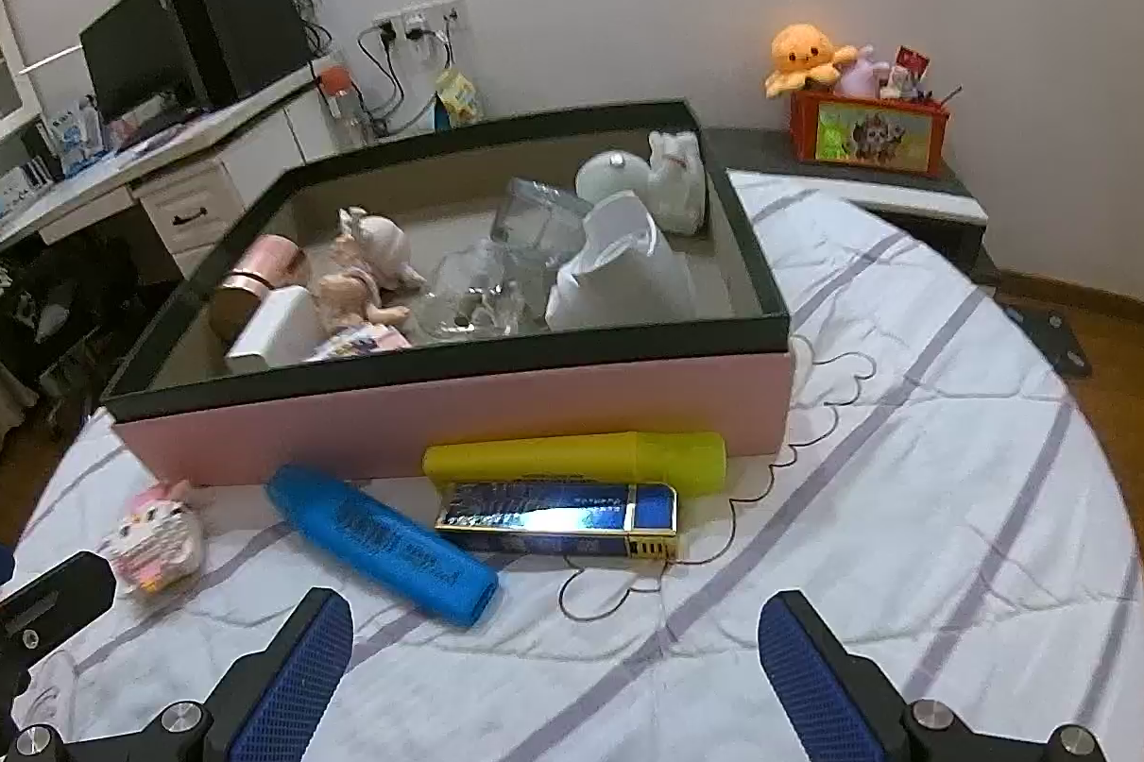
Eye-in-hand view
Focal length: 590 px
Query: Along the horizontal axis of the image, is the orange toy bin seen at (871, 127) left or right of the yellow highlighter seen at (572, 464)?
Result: right
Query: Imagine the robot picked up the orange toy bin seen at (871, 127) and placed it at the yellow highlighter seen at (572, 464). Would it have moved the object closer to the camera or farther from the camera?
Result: closer
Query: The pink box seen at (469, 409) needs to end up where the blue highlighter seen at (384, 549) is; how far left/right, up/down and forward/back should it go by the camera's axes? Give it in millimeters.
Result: 28 mm to the left, 46 mm down, 4 mm back
